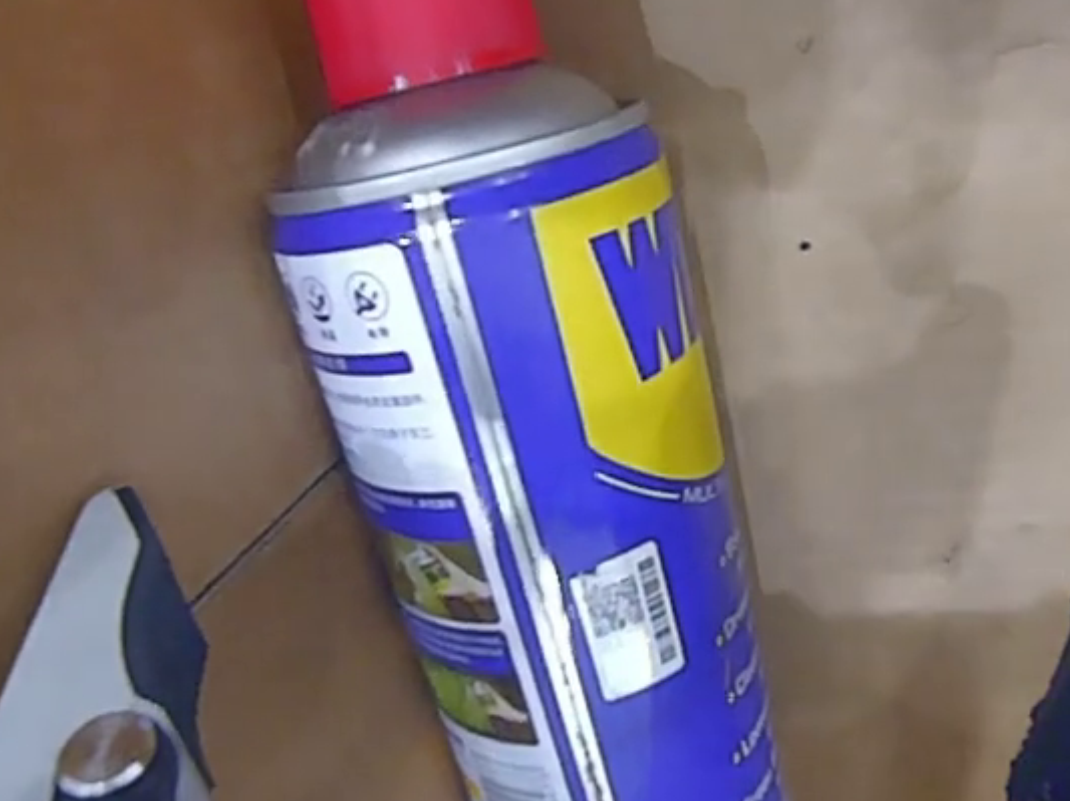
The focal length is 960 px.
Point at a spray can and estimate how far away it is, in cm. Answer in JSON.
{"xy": [476, 227], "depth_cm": 12.8}
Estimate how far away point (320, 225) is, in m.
0.13
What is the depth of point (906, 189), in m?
0.17
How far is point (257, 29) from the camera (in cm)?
15.9
